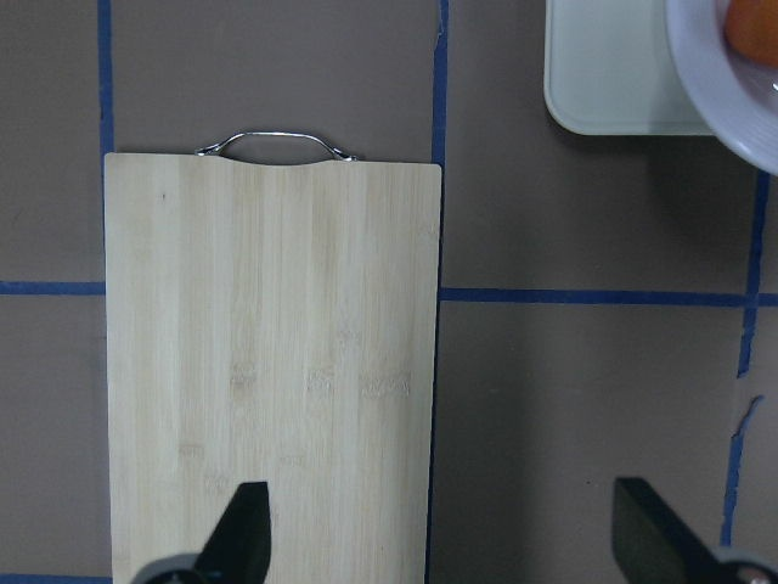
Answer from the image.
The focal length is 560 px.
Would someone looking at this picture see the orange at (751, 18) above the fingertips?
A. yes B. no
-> A
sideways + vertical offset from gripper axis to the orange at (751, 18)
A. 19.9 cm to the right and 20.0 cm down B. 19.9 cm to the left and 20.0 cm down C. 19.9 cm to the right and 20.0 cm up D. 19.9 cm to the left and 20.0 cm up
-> C
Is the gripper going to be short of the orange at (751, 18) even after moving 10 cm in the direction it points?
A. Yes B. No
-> A
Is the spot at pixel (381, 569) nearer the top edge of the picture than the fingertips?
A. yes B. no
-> B
